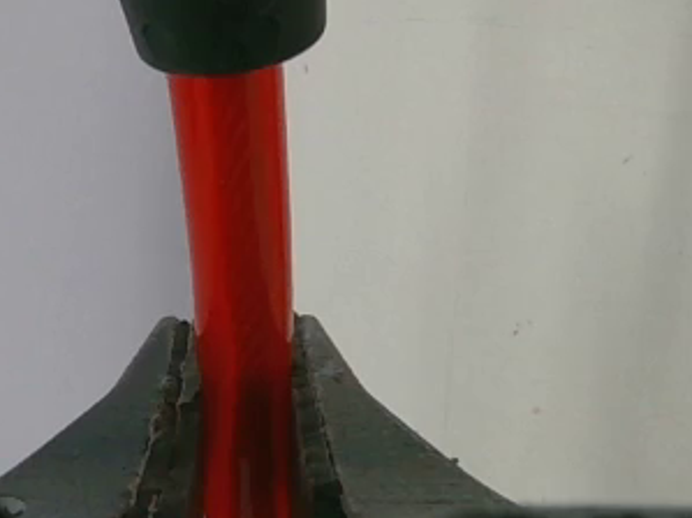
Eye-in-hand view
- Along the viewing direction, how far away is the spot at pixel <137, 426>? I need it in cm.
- 9.4cm or so.
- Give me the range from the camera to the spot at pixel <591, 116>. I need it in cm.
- Looks like 28.1cm.
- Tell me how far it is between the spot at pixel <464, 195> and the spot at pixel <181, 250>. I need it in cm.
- The distance is about 30.3cm.
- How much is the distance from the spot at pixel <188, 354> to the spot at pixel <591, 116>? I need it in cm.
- ~19.5cm
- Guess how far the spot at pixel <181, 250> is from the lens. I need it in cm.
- It's about 60.0cm away.
